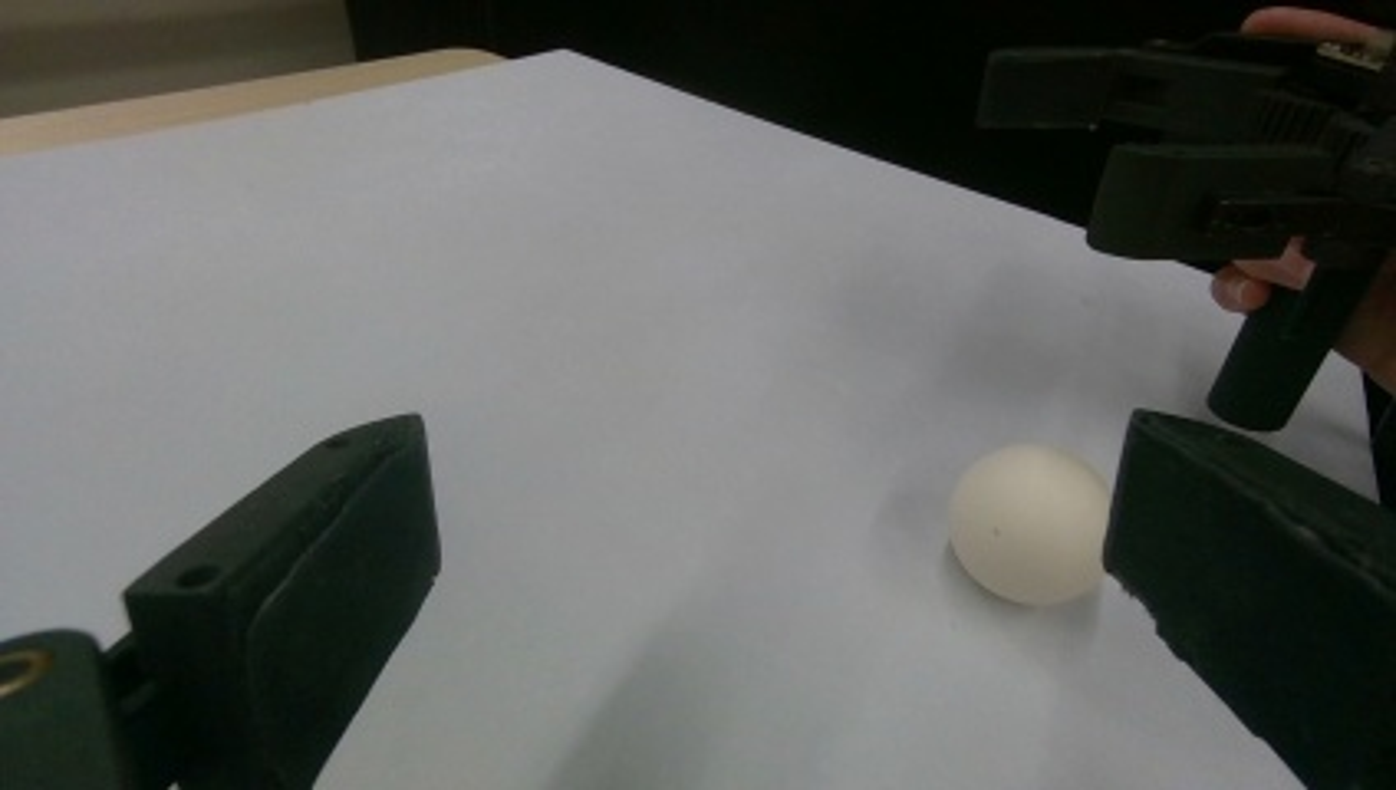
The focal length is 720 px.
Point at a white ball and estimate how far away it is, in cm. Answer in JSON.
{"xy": [1028, 501], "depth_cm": 17.0}
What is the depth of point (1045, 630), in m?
0.186
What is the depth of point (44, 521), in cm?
16.9
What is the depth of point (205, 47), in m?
1.321
